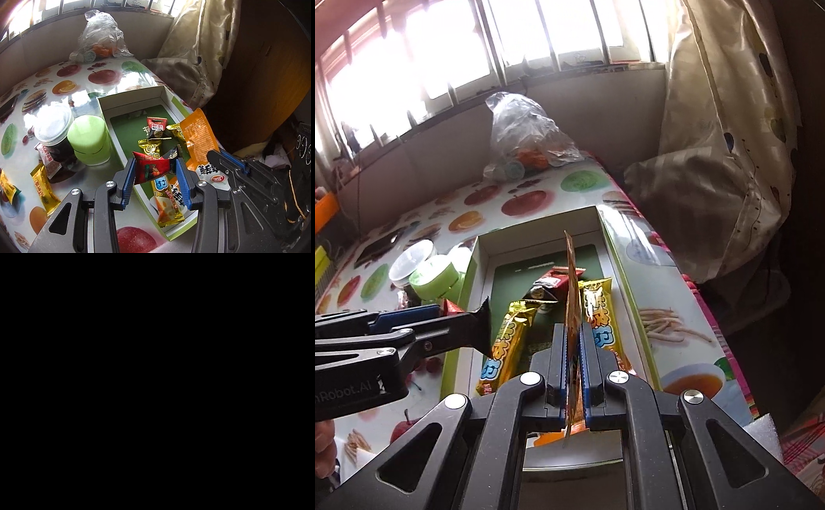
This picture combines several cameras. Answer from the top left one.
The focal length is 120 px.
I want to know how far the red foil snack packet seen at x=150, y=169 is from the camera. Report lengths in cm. 12cm
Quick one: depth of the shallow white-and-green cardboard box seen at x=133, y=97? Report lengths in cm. 23cm
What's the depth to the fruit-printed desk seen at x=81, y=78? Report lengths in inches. 11in
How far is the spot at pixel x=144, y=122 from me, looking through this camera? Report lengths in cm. 23cm
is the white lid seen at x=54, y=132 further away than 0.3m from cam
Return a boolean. false
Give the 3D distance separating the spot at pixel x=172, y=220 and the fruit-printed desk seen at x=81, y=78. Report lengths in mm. 389mm
